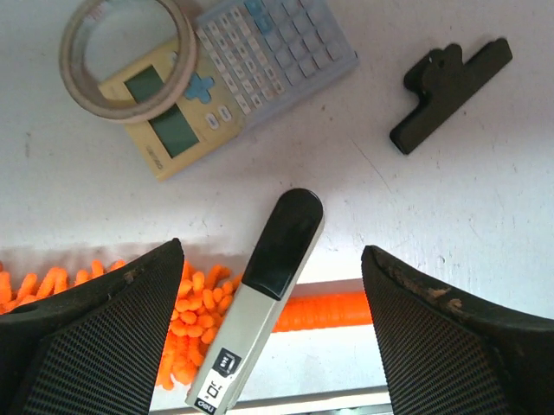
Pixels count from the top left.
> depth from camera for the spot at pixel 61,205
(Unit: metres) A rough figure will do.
Approximately 0.25 m.
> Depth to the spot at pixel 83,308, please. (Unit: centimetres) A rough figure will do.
Roughly 8 cm from the viewpoint.
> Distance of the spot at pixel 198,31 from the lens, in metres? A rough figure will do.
The spot at pixel 198,31 sits about 0.22 m away.
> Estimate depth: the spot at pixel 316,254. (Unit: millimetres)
That's 259 mm.
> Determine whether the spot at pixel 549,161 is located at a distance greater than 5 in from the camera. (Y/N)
Y
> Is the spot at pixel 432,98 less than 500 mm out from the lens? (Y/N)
Y
